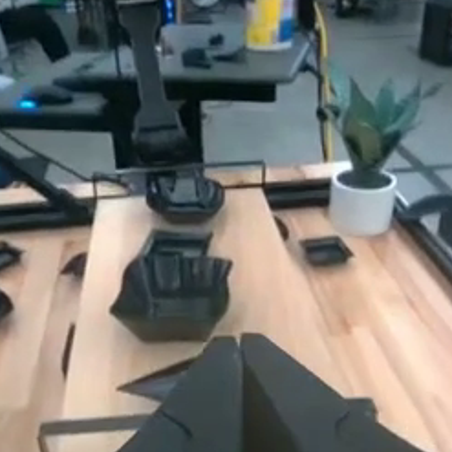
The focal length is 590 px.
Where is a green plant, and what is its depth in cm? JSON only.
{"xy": [377, 123], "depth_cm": 80.7}
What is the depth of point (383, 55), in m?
5.130
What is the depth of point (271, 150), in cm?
325.1
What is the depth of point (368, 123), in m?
0.803
